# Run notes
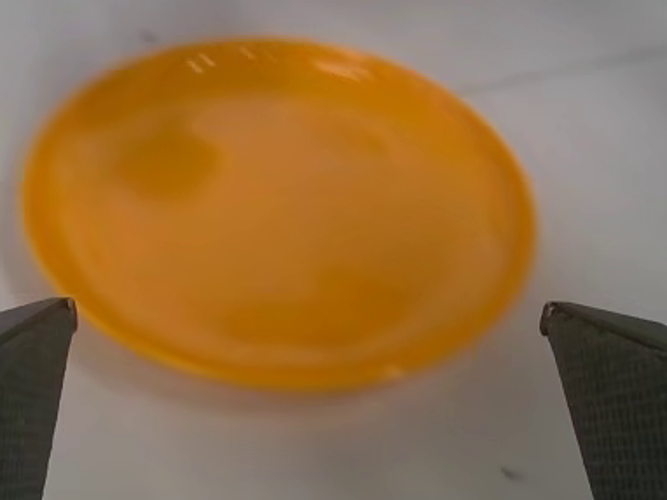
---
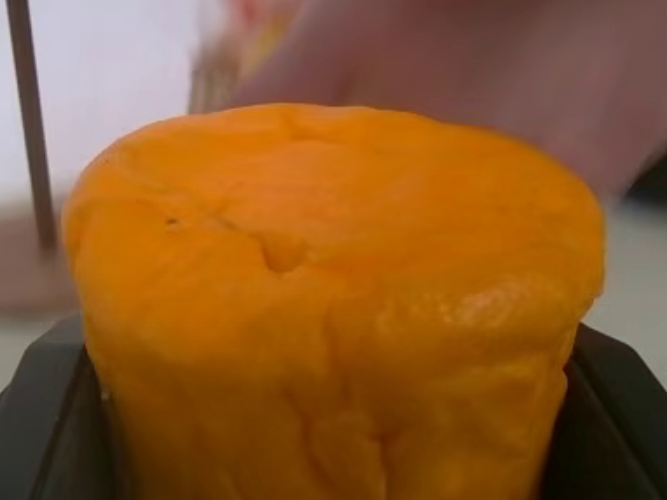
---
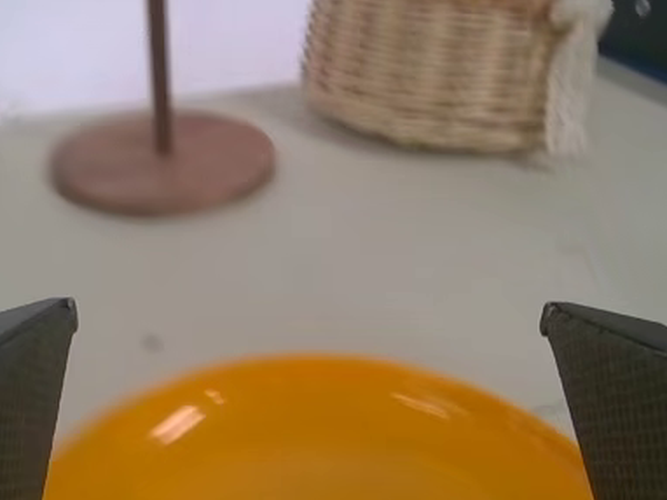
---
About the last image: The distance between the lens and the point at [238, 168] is 44.8 cm.
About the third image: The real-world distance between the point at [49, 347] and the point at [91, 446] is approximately 15.3 cm.
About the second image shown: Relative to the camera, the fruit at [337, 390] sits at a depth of 6.0 cm.
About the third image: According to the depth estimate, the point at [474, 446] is 24.3 cm from the camera.
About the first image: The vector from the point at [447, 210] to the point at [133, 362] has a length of 14.4 cm.
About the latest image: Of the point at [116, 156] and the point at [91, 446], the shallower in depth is the point at [91, 446].
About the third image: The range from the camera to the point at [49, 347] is 8.8 cm.
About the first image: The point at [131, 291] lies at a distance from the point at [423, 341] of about 10.3 cm.
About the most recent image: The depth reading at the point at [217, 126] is 51.0 cm.
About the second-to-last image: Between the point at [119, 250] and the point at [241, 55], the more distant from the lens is the point at [241, 55].
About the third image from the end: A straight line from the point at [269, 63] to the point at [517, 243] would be 15.4 cm long.
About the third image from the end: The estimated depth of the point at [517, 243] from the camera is 26.9 cm.
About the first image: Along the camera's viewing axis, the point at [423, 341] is 23.2 cm out.
